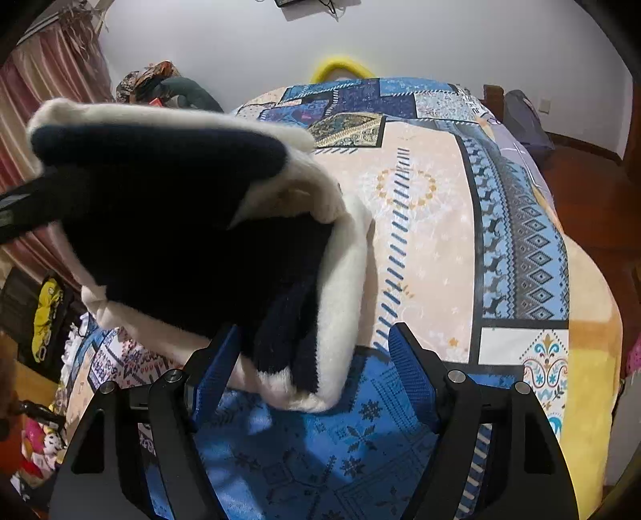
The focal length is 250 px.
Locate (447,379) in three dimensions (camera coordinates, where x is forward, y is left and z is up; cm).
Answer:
(6.8, -4.5, -3.8)

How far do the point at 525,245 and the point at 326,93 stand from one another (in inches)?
25.29

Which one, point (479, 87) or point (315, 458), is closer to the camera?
point (315, 458)

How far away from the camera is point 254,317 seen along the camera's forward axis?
120 mm

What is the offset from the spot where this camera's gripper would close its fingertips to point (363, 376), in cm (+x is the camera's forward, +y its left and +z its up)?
(1.4, -3.1, -3.3)

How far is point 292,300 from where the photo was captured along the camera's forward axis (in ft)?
0.406

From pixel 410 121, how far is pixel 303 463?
1.578 feet

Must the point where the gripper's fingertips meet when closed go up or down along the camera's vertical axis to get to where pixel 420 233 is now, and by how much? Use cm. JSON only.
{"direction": "up", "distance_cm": 6.3}

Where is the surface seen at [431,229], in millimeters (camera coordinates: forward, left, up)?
(182, -95, 29)

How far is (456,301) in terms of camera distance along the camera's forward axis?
15.7cm

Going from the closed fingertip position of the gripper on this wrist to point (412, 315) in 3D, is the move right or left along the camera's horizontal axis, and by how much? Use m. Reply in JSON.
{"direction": "right", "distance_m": 0.070}

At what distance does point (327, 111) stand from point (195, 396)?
0.595 meters

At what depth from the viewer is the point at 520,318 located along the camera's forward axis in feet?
0.413

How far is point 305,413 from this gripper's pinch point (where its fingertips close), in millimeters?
52

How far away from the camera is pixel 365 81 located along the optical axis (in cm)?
52.0

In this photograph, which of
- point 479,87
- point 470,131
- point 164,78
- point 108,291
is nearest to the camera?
point 108,291

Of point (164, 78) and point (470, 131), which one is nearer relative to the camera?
point (470, 131)

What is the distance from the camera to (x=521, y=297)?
0.430ft

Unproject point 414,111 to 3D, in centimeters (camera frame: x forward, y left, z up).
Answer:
(39.8, -20.6, 31.1)

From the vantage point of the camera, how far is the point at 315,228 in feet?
0.453

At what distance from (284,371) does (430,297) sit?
4.59 inches

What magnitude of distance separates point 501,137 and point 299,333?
466mm

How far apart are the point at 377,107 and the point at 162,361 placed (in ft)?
1.931

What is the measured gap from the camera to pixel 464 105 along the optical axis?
0.375 meters

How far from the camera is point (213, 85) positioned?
125.5cm

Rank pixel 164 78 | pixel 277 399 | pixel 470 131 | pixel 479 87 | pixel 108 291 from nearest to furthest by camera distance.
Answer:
1. pixel 277 399
2. pixel 108 291
3. pixel 470 131
4. pixel 479 87
5. pixel 164 78

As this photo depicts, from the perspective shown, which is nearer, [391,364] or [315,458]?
[315,458]
